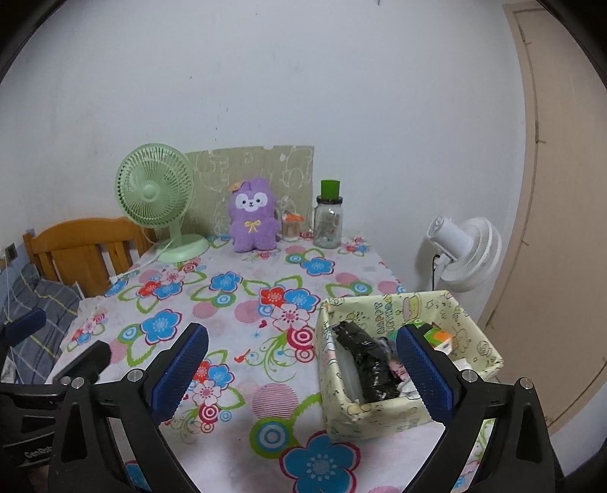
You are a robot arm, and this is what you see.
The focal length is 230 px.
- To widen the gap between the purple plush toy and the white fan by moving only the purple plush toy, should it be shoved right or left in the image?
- Left
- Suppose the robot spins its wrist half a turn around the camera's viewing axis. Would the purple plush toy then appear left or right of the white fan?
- Right
